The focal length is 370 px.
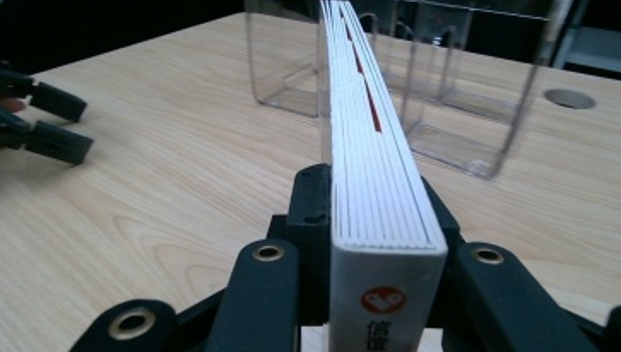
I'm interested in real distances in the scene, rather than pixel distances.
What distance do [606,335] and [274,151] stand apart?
273 mm

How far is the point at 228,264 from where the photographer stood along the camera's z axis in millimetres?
220

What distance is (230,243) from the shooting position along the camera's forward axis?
234mm

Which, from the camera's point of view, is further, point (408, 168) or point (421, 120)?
point (421, 120)

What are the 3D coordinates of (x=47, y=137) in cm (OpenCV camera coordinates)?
(-19.3, -2.8, 27.9)

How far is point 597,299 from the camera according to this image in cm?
18.9

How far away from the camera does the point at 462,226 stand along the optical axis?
0.24 meters

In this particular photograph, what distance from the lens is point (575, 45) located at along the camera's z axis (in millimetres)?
1498

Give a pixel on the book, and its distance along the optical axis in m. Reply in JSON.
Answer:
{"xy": [370, 142], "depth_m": 0.090}

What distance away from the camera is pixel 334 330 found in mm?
74

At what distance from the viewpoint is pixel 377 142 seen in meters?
0.09

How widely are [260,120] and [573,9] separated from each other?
66.14 inches

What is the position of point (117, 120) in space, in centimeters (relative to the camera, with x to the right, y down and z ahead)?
(-18.7, -5.4, 36.7)

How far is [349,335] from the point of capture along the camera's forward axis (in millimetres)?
74

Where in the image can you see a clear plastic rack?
[443, 57]

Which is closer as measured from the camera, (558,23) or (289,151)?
(558,23)

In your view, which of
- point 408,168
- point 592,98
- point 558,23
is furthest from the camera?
point 592,98

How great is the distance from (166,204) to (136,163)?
6.6 cm
